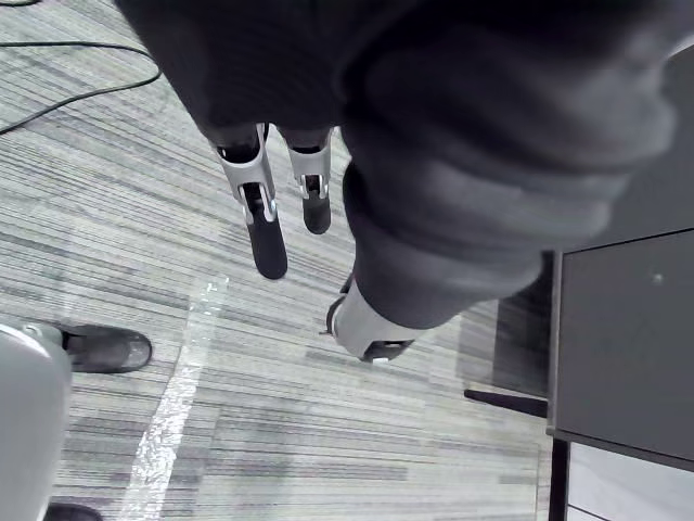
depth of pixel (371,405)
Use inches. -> 30.1
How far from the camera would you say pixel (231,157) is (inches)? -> 4.5
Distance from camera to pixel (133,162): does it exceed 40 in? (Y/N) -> N
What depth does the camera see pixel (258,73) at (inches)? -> 2.3
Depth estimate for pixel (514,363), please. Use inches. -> 43.1
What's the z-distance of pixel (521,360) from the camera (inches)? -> 43.9
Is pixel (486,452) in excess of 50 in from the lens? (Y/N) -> N
